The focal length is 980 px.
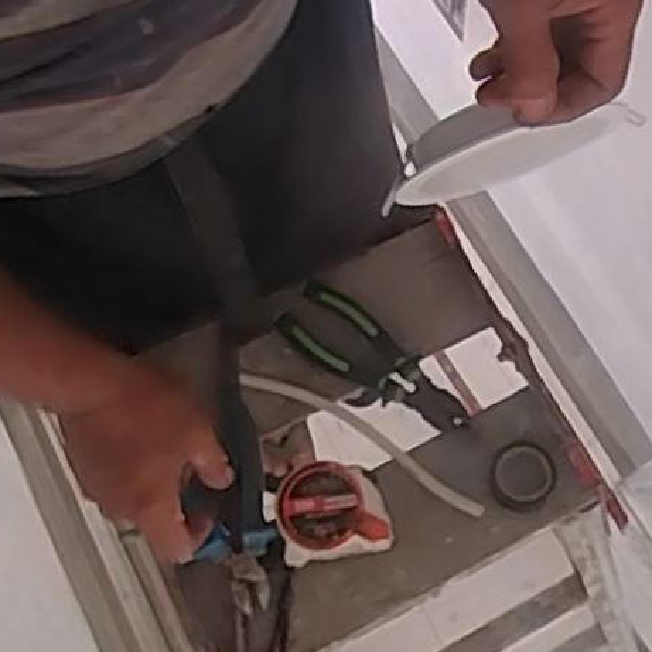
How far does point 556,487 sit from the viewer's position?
0.683 m

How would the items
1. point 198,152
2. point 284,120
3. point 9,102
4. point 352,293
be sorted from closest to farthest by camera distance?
point 9,102 < point 198,152 < point 284,120 < point 352,293

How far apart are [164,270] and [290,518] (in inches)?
7.25

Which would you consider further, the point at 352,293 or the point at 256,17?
the point at 352,293

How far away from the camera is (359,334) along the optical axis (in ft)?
2.401

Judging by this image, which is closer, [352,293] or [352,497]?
[352,497]

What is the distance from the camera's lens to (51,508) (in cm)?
227.4

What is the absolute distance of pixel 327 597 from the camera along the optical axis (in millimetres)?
685

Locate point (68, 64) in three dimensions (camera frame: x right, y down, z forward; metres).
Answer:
(-0.094, -0.097, 0.364)

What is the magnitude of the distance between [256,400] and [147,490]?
157 mm

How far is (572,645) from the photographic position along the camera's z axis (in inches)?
46.09

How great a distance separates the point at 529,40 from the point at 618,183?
1219 millimetres

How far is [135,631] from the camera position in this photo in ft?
7.871

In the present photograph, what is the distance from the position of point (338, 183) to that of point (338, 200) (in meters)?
0.017

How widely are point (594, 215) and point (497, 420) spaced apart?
1.163 meters

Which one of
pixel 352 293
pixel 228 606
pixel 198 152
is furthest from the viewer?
pixel 352 293

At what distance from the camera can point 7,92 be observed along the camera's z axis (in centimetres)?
37.7

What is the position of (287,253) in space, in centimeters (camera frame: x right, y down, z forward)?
(-2.7, -5.2, 69.7)

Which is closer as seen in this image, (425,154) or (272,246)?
(425,154)

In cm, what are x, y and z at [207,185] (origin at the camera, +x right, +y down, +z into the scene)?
(-6.7, -8.0, 56.3)

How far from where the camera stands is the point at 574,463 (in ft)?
2.225

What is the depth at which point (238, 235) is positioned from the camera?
633 millimetres

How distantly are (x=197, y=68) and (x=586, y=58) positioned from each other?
0.175 metres
